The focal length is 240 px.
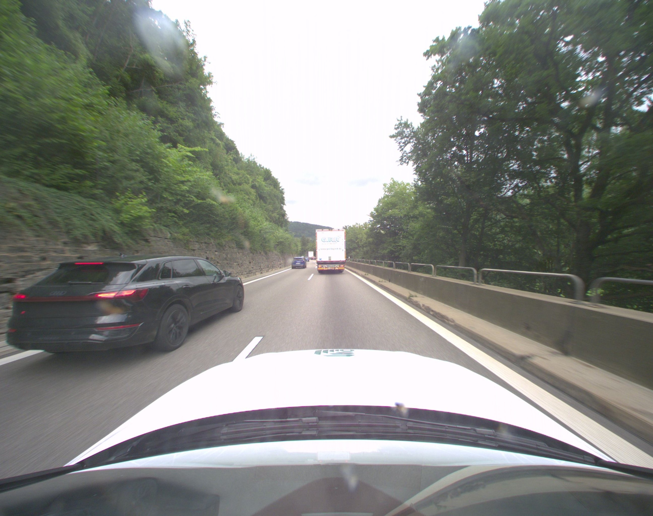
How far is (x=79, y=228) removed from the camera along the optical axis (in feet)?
20.7

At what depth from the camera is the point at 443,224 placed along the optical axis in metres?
18.8

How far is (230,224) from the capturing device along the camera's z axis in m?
16.9

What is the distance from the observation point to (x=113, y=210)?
7.56 metres

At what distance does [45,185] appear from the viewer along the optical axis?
20.0 ft

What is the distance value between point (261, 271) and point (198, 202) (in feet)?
36.4

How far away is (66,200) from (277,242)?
92.9ft

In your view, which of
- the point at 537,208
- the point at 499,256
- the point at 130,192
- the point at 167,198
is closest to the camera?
the point at 130,192

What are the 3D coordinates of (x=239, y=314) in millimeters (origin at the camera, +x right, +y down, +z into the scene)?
(-2466, 1540, 6581)

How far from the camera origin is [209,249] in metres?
13.2

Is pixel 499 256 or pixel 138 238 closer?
pixel 138 238

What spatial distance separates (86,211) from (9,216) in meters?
1.75

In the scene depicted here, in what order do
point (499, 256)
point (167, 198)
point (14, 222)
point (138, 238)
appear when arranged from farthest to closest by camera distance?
point (499, 256)
point (167, 198)
point (138, 238)
point (14, 222)

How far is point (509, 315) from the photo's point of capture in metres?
4.55

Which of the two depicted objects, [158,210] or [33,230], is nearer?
[33,230]

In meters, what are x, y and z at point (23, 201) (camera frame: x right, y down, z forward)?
(-6.69, -1.19, 5.30)

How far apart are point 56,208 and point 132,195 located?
2.29 metres

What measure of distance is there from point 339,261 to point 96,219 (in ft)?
51.2

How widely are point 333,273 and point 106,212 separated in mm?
18086

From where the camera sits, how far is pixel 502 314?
4712mm

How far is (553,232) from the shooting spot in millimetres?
17777

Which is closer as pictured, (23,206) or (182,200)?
(23,206)

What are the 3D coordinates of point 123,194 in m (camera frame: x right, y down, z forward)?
(-6.99, -2.07, 8.22)
